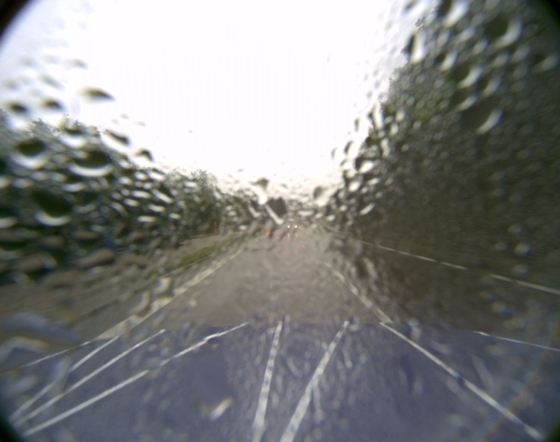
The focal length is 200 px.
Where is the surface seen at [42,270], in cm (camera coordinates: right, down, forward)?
(-781, 156, 644)

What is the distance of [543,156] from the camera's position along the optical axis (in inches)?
233

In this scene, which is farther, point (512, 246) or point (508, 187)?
point (508, 187)

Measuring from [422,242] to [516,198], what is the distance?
4.18 metres

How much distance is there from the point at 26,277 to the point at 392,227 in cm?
1723

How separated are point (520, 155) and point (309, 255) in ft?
27.0

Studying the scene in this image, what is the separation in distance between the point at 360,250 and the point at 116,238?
14364 mm

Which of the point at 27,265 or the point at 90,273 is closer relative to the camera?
the point at 27,265

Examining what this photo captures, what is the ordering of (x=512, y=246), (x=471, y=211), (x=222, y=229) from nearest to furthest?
(x=512, y=246) < (x=471, y=211) < (x=222, y=229)

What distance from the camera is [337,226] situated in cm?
3223

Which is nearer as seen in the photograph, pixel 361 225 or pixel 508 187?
pixel 508 187

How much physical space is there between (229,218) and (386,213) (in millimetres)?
39647

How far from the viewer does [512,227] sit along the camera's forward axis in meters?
6.30

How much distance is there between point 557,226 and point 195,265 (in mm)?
10965

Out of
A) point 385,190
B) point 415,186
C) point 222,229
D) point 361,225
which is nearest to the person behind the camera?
point 415,186

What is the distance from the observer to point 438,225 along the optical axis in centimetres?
943

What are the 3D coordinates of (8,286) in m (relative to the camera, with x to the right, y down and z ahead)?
(-8.23, 1.91, 5.94)

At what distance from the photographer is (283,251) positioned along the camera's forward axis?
1055cm

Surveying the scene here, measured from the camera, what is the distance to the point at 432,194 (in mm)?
10336

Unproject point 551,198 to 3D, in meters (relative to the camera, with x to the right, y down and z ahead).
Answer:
(7.57, -0.70, 5.52)

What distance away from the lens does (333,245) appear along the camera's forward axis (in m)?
13.2

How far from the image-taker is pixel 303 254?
996 centimetres

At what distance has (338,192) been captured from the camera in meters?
45.0
